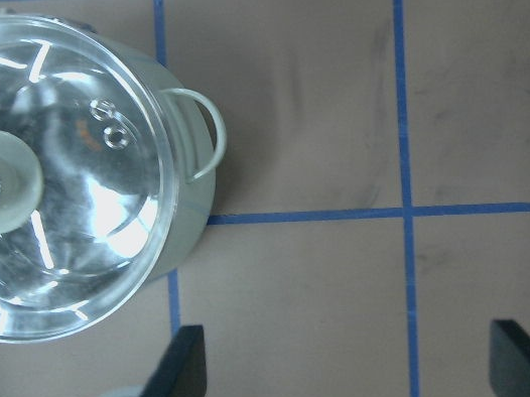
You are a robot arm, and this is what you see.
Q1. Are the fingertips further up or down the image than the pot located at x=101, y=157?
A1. Down.

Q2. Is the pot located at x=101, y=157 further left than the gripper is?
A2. yes

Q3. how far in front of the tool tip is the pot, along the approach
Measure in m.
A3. 0.233 meters forward.

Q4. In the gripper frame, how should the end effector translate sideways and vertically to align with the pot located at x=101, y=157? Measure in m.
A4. 0.186 meters left and 0.039 meters up.

